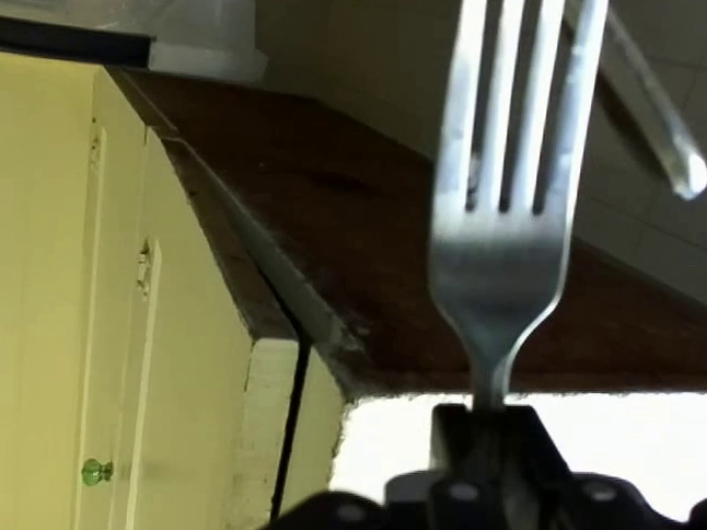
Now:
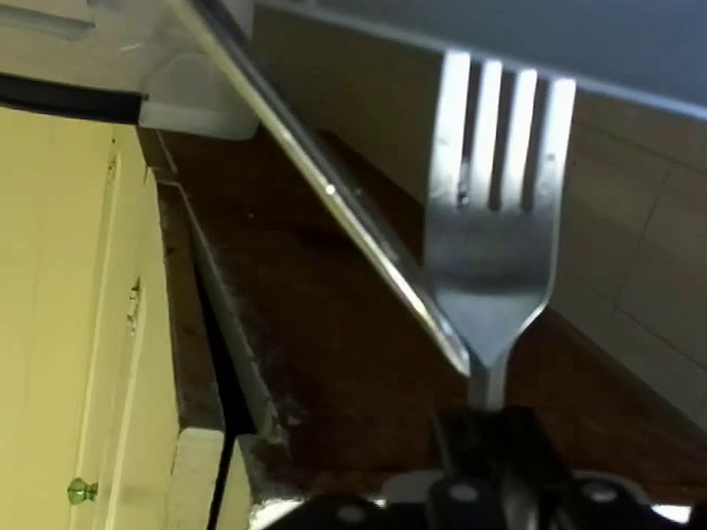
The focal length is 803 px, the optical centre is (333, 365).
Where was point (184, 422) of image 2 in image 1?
[255, 334]
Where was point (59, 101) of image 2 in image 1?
[67, 43]
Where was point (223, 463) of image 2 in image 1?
[299, 375]
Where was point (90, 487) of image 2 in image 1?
[104, 467]
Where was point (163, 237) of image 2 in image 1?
[182, 181]
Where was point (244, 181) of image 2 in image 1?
[246, 136]
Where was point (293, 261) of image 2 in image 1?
[317, 200]
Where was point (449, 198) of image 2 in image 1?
moved
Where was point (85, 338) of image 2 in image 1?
[77, 326]
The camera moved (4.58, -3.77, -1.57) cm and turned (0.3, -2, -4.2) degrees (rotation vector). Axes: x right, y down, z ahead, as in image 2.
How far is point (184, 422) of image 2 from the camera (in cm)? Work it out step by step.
Same point in image 1: (255, 334)
Lens distortion: small
Without the rotation = (255, 334) rotated by (-0.3, 2, 4.2) degrees = (286, 334)
Disparity in x = 286 - 184 = 102 px
Pixels from centre = 286 - 333 = -47 px
Depth = (focal length · move right - pixels from centre · move ahead) / disparity = (803 · 4.58 - (-47) · (-1.57)) / 102 = (3677.74 - 73.79) / 102 = 3603.95 / 102 = 35.3 cm
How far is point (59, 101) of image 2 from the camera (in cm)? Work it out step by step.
Same point in image 1: (67, 43)
Lens distortion: small
Without the rotation = (67, 43) rotated by (-0.3, 2, 4.2) degrees = (122, 34)
Disparity in y = 34 - 101 = -67 px
Pixels from centre = 34 - 365 = -331 px
Depth = (focal length · move down - pixels from centre · move ahead) / disparity = (803 · (-3.77) - (-331) · (-1.57)) / (-67) = (-3027.31 - 519.67) / (-67) = -3546.98 / (-67) = 52.9 cm
